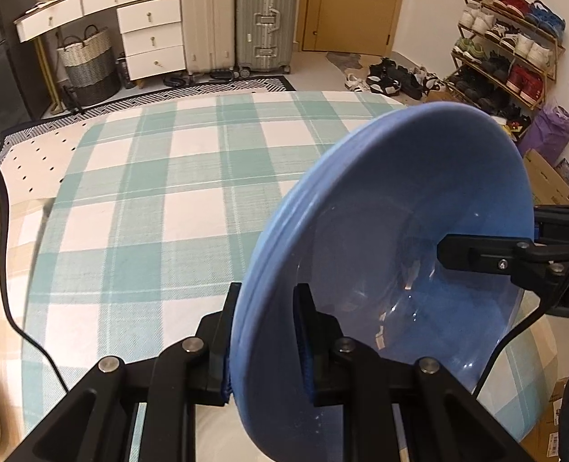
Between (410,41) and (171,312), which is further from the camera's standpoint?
(410,41)

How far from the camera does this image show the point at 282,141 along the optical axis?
507 millimetres

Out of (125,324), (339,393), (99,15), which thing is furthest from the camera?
(99,15)

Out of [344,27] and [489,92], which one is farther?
[344,27]

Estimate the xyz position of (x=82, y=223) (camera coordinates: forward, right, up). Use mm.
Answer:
(370, -334, 7)

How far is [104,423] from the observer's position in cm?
4.4

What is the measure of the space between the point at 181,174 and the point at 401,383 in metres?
0.462

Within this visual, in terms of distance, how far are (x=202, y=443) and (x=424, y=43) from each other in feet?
9.898

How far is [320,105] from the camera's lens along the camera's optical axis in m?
0.607

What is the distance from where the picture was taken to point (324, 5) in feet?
6.295

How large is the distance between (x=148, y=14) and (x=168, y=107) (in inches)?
54.51

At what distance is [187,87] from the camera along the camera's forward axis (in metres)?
1.680

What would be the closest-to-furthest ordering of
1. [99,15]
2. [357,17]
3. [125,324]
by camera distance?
[125,324], [99,15], [357,17]

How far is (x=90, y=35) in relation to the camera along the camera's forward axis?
1.204m

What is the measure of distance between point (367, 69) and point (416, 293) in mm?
2559

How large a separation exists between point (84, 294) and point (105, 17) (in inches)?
83.01

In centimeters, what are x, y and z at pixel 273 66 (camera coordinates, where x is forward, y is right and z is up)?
(180.1, -7.1, 122.0)

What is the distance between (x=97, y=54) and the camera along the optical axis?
1.290 m

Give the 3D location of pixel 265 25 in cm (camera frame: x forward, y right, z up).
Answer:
(150.9, -11.1, 139.6)

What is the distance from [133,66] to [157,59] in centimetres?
18.1

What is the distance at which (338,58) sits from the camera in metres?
2.261

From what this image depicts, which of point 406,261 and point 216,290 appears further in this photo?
point 216,290

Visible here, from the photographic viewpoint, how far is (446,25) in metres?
1.584
